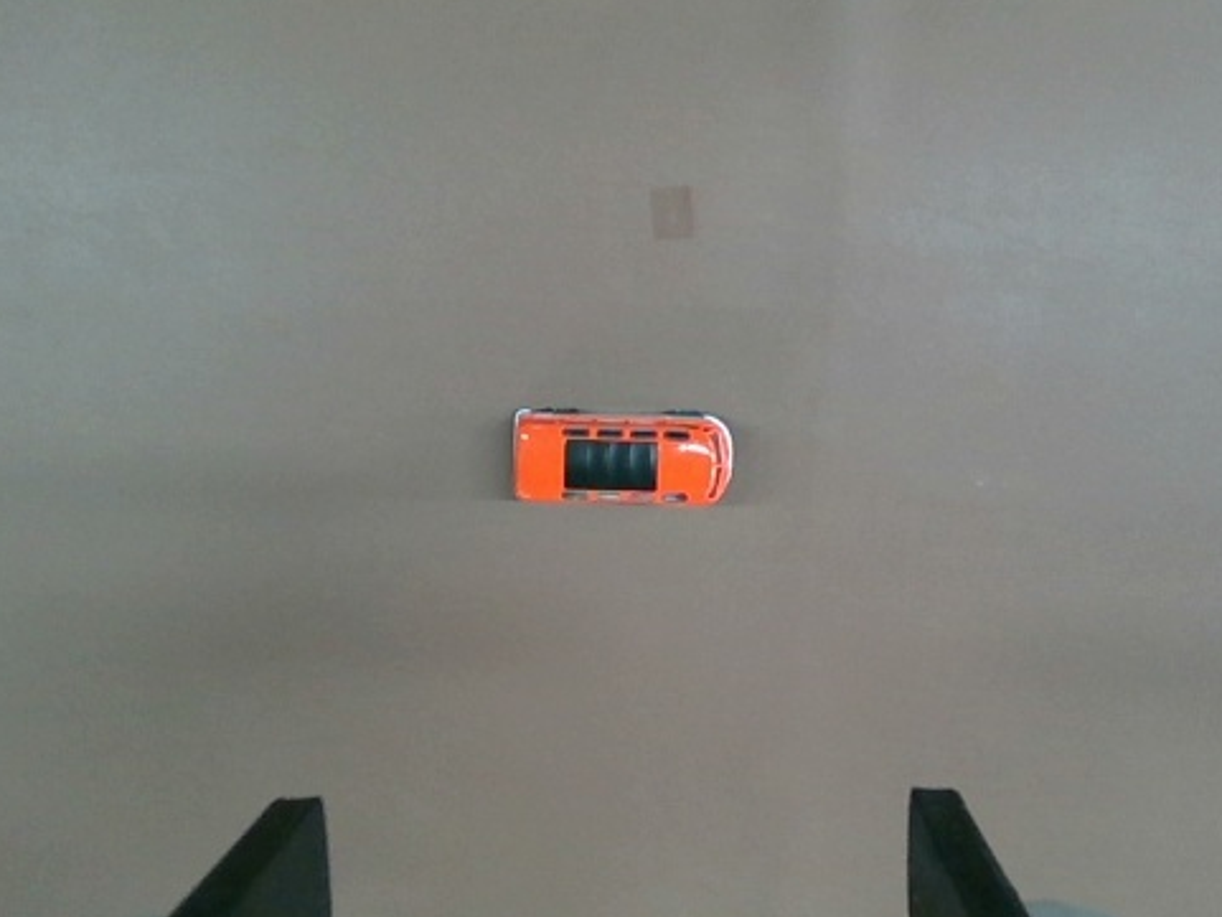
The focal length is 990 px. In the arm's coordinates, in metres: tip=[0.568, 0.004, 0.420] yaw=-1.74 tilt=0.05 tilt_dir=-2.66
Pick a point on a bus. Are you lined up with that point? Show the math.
Bus: pixel (621, 458)
Spot straight below the gripper: (649, 469)
Error right in the picture: about -0.015 m
Error up in the picture: about 0.006 m
Picture right, in the arm's axes = (cos(yaw), sin(yaw)) = (cos(-1.74), sin(-1.74)) = (-0.168, -0.986)
Picture up, in the arm's axes = (-sin(yaw), cos(yaw)) = (0.986, -0.168)
Move = error right * picture right + error up * picture up = -0.015 * (-0.168, -0.986) + 0.006 * (0.986, -0.168) = (0.008, 0.014) m
New position = tip + move = (0.568, 0.004) + (0.008, 0.014) = (0.576, 0.018) m
Length of the move = sqrt(0.008^2 + 0.014^2) = 0.016 m
Lined up (within 0.02 m)? 0.016 < 0.02, so yes
